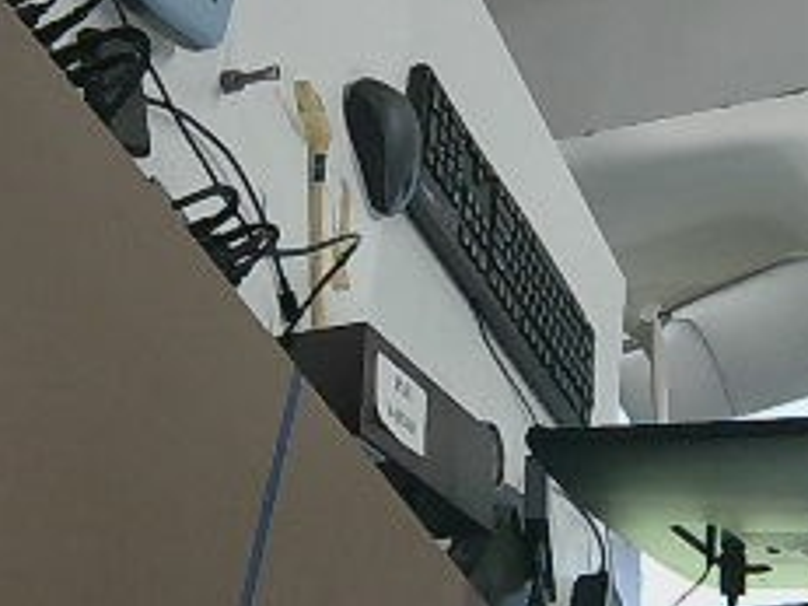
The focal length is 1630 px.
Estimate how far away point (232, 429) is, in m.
0.825
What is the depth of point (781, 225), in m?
2.646
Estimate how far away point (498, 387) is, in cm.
146.1
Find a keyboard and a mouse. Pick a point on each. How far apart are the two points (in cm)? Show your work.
Keyboard: at (466, 215), depth ≈ 141.5 cm
Mouse: at (379, 120), depth ≈ 125.0 cm
Difference across the image ≈ 9.8 cm
Depth difference = 141.5 - 125.0 = 16.5 cm
Straight-line distance = √(difference across the image² + depth difference²) = √(9.8² + 16.5²) = 19.2 cm
